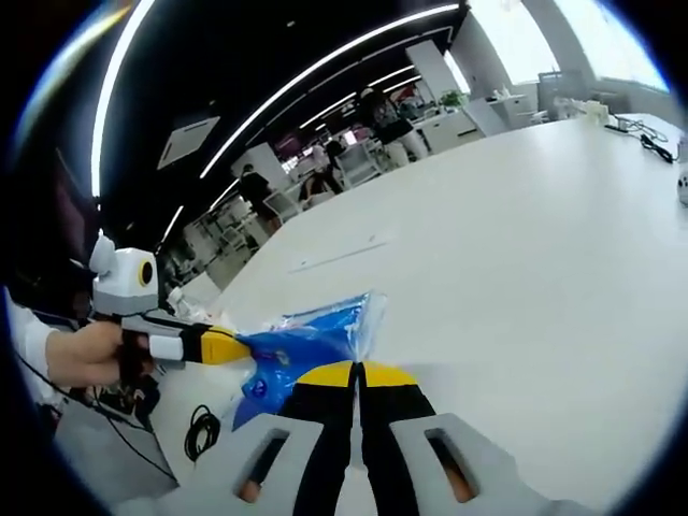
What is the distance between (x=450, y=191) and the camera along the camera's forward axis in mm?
480

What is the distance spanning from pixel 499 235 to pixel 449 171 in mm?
393

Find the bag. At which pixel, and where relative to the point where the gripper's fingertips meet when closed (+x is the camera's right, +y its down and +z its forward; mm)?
(306, 338), offset (-50, 6, 46)

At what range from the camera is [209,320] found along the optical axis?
385 mm

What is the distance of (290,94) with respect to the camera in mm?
3776

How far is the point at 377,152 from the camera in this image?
2988mm

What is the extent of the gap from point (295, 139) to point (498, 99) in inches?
117.66

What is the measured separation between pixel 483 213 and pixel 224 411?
0.560 metres

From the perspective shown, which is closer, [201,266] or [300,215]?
[300,215]

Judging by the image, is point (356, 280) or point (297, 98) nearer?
point (356, 280)

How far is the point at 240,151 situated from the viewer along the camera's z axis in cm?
485.9

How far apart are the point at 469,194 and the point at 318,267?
0.376m

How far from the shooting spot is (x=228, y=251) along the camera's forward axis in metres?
4.854

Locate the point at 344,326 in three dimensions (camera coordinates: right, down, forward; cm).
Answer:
(-0.7, 4.5, 15.4)

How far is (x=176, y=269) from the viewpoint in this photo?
452.3 centimetres

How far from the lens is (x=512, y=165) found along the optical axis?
42.9 cm

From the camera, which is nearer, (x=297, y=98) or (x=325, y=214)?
(x=325, y=214)

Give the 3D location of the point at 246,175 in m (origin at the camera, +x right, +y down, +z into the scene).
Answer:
(-1.673, -1.339, 3.060)
